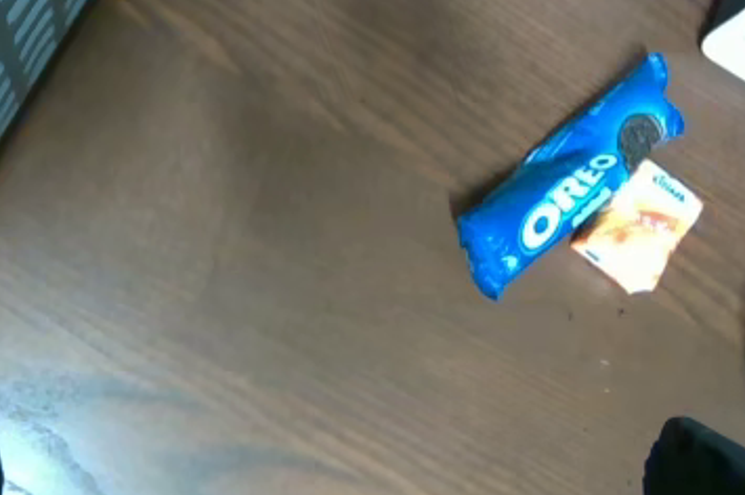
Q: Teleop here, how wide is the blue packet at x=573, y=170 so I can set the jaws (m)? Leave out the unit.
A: 0.056
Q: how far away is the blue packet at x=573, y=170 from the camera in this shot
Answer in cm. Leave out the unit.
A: 41.2
